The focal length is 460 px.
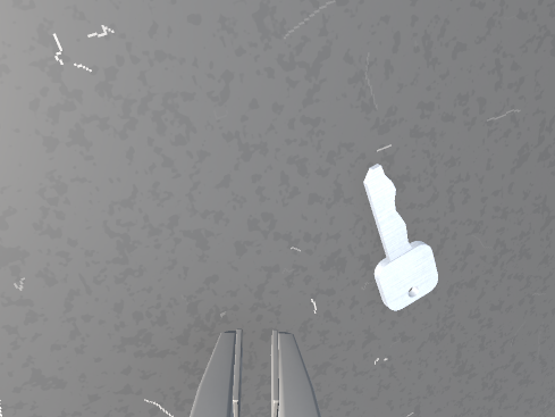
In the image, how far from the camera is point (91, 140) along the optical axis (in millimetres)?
97

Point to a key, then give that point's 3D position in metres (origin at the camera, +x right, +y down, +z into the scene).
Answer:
(400,253), at (0.036, 0.014, 0.138)

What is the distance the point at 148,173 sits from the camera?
0.341ft

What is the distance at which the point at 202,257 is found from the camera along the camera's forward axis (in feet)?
0.382

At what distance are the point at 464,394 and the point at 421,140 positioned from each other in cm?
11.1

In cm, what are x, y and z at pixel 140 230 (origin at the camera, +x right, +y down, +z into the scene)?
(-3.3, 0.5, 10.8)

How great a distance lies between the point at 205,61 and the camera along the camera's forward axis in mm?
101

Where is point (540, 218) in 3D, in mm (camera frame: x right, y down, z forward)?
(89, 4, 159)

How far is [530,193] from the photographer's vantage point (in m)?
0.153

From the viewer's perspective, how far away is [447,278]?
0.153 m

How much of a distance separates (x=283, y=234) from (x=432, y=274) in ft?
0.178

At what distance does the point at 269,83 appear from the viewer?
10.8 centimetres

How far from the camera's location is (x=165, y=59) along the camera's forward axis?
0.320 feet
